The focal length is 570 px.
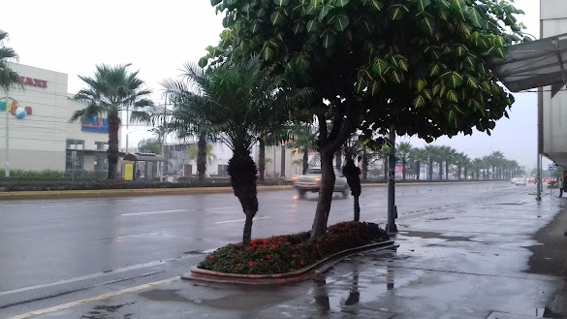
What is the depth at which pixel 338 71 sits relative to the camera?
36.4 ft

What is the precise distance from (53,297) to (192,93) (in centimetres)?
398

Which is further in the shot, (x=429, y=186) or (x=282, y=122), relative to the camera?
(x=429, y=186)

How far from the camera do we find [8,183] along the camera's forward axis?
28802 mm

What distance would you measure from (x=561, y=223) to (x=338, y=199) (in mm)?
14111

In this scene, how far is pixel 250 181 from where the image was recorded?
10113 millimetres

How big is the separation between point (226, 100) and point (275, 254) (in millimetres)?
2687

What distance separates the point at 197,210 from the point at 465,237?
35.8ft

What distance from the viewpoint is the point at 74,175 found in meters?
35.8

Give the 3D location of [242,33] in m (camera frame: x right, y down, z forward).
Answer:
(-0.73, -2.26, 10.25)

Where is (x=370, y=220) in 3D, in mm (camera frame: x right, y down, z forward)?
(3193, 2234, 20824)

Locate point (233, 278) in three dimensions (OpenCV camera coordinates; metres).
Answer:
(-0.78, 1.84, 8.84)

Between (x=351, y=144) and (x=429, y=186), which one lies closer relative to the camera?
(x=351, y=144)

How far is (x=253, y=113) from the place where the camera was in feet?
32.0

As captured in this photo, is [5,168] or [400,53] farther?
[5,168]

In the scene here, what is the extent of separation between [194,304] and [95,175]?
108 feet

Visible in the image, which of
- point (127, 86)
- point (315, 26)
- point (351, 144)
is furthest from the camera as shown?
point (127, 86)

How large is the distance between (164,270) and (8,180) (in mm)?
23372

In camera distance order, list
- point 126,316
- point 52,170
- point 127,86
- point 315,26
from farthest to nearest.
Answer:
point 52,170 → point 127,86 → point 315,26 → point 126,316

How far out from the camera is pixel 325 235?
11.8 metres

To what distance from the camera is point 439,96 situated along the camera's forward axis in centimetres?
910

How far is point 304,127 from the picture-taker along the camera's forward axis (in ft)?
41.3

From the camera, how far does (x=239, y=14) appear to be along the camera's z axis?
33.3 feet
